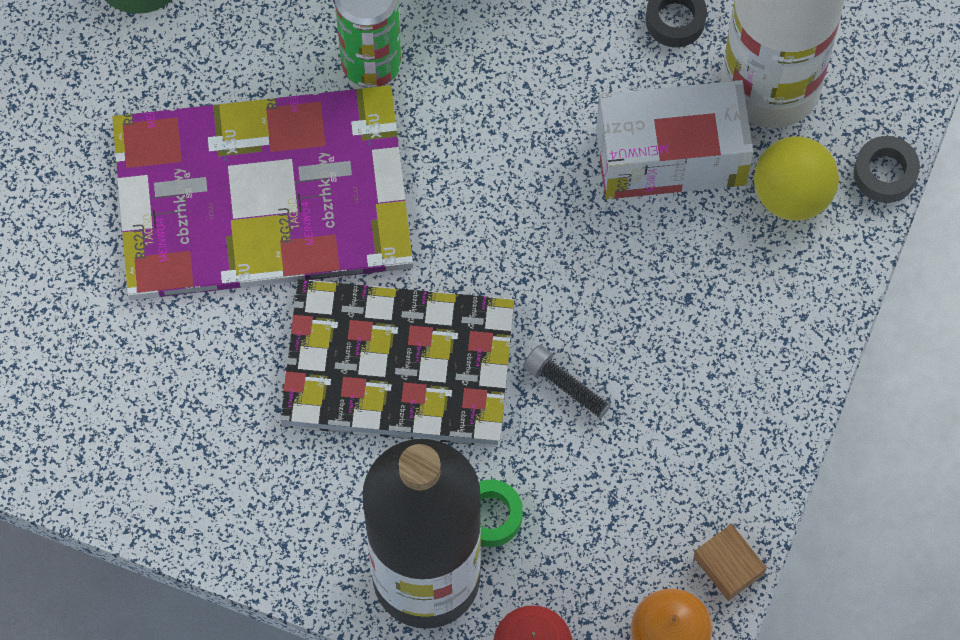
How far does the bolt at (564, 380) lie from the point of view of this shot?
about 8.2 ft
How far away does the book at (261, 192) sit from the point where this was shot?
about 8.4 ft
how far the bottle at (423, 532) from the bolt at (564, 380)
about 1.1 ft
